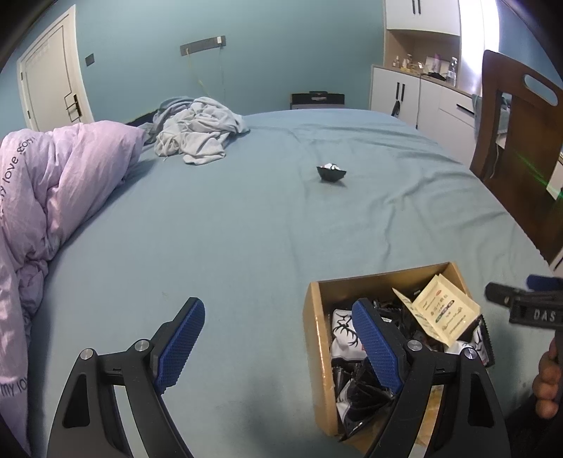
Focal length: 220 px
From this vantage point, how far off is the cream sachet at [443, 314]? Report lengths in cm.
16.5 cm
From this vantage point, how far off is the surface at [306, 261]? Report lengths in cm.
29.5 cm
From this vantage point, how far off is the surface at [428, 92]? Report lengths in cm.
89.9 cm
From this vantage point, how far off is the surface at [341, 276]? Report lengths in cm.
27.6 cm
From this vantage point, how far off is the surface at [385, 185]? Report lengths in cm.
40.6 cm
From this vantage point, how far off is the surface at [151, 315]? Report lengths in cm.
24.5 cm
